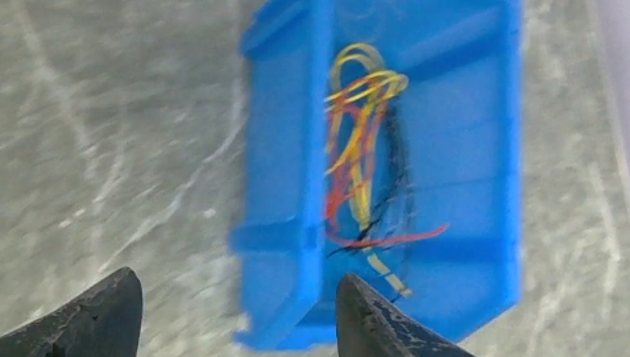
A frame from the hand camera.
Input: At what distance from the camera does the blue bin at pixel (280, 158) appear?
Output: 33.9 cm.
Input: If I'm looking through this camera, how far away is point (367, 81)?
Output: 43.6 cm.
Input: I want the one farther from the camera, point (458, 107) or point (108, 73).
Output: Point (458, 107).
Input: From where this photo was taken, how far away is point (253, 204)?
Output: 37.5 cm.
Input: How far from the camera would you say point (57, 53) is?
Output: 34.3 cm.
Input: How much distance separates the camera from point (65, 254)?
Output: 33.1 cm.
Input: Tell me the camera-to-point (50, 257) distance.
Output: 32.6 cm.
